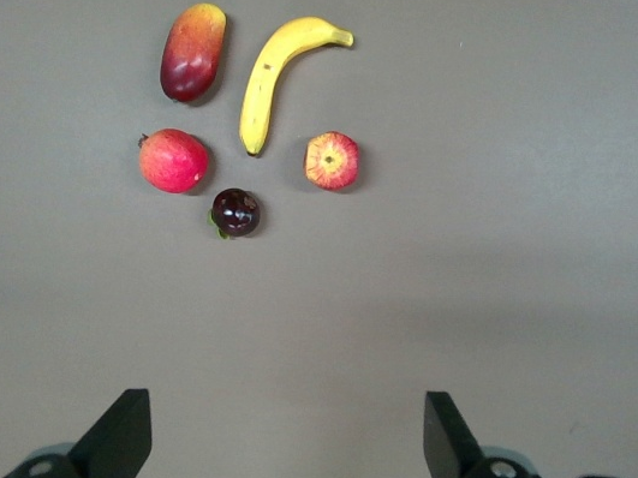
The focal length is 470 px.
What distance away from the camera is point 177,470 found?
0.651 meters

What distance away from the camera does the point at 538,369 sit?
61.8 cm

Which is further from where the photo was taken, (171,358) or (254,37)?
(171,358)

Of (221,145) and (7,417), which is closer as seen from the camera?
(221,145)

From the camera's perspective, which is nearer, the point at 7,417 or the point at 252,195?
the point at 252,195

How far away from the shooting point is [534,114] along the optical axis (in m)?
0.586

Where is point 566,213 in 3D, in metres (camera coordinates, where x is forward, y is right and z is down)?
(0.597, 0.318, -0.033)

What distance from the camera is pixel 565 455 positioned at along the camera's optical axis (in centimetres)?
62.8

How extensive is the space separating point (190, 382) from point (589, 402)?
539 mm

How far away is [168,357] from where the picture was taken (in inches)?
25.01

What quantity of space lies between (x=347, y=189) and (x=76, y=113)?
37.0 cm

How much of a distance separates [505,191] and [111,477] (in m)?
0.572

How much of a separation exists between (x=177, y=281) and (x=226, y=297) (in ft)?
0.229

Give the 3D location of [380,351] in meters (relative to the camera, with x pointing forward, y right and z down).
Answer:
(0.623, 0.082, 0.150)

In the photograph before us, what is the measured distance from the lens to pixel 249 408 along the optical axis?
63.8cm

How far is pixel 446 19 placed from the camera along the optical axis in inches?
22.80

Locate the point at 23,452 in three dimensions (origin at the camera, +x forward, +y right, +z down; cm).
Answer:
(65.7, -42.3, 30.5)

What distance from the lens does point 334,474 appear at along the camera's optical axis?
25.31 inches

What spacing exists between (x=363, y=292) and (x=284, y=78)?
295mm

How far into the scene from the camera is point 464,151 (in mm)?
594

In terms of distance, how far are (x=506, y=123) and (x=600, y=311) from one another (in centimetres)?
27.6
